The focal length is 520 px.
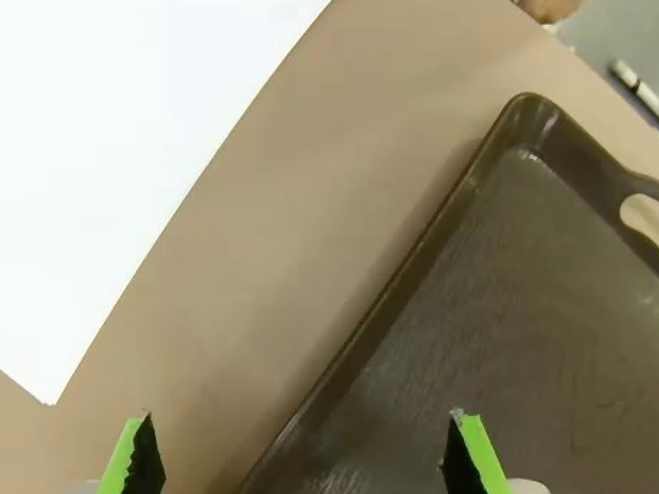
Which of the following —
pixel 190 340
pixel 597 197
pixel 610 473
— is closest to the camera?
pixel 190 340

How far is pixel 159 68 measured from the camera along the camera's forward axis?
0.269 metres

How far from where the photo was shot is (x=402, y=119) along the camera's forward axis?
290mm

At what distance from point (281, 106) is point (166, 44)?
0.253ft

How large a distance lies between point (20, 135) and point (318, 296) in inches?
7.28

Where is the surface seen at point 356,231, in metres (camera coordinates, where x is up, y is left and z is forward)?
(0.008, -0.014, 0.270)

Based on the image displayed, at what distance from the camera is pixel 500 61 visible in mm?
317

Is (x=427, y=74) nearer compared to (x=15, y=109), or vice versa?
(x=15, y=109)

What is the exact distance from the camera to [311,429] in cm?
23.2

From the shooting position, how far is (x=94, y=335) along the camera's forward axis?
232 millimetres

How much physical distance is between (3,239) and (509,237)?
273mm

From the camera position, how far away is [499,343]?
0.874 ft

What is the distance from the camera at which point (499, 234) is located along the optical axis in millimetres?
280

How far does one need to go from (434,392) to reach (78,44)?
0.908 feet

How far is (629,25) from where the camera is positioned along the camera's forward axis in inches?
66.83

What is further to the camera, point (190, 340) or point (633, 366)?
point (633, 366)

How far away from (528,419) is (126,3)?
1.096 ft

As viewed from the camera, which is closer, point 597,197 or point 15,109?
point 15,109

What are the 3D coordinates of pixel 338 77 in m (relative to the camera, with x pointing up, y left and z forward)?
(0.098, -0.006, 0.289)

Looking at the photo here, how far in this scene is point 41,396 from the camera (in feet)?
0.720

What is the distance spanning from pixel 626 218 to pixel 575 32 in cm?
164.9

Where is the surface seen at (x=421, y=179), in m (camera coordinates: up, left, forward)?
(0.037, -0.051, 0.284)

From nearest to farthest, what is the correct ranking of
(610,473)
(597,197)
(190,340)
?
(190,340) < (610,473) < (597,197)
